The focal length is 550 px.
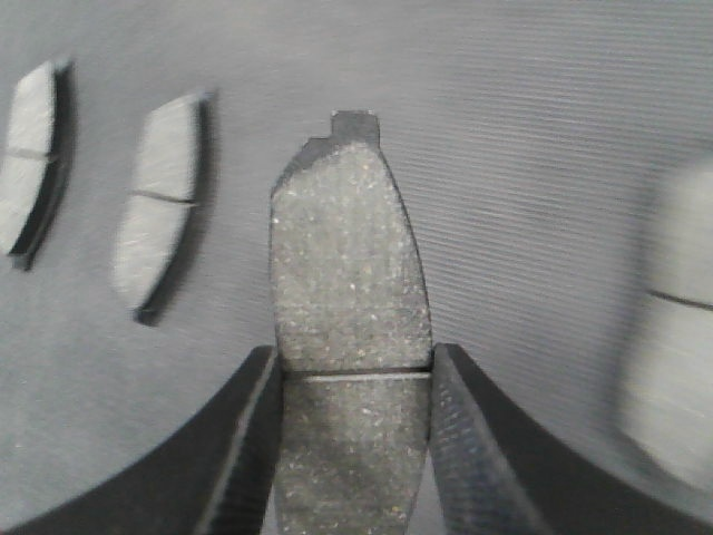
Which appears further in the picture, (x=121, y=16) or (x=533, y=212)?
(x=121, y=16)

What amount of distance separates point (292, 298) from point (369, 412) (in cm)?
3.0

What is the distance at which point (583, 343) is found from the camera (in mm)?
197

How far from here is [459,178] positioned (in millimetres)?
219

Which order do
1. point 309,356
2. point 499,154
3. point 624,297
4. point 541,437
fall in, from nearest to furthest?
point 541,437 < point 309,356 < point 624,297 < point 499,154

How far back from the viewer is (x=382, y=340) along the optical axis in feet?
0.386

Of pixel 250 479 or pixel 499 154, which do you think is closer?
pixel 250 479

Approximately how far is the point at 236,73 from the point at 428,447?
0.206 metres

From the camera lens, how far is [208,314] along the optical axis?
256 mm

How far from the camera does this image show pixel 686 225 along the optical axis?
0.587ft

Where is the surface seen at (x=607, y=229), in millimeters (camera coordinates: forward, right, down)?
(198, 90, -7)

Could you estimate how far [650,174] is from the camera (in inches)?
7.69

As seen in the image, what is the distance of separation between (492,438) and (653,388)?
122 mm

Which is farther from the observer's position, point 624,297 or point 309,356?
point 624,297

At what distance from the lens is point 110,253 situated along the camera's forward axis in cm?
28.1

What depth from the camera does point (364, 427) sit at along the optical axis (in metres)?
0.118

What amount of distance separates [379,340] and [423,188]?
0.117 meters

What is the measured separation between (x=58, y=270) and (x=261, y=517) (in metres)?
0.244

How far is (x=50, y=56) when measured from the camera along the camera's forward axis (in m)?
0.313

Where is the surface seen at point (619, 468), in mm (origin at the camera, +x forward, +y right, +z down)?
(189, 89, 74)

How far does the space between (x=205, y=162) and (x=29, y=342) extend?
0.141 m

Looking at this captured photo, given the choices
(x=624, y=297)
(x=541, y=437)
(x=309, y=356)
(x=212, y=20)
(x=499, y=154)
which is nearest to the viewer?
(x=541, y=437)

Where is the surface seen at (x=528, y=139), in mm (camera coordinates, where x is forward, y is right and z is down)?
(212, 66, -42)
